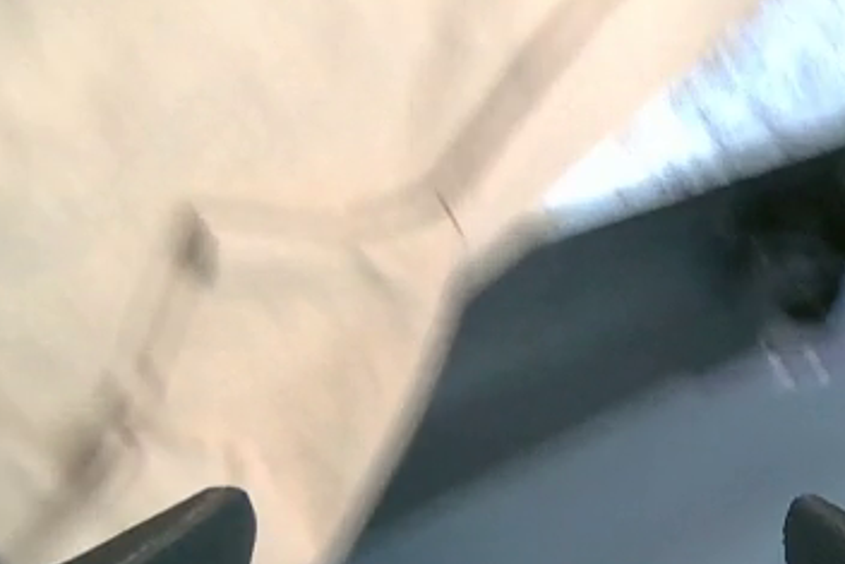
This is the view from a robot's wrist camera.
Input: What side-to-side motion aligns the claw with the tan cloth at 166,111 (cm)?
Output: 10.5 centimetres to the left
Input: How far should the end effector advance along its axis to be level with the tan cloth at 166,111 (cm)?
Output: ~16.4 centimetres
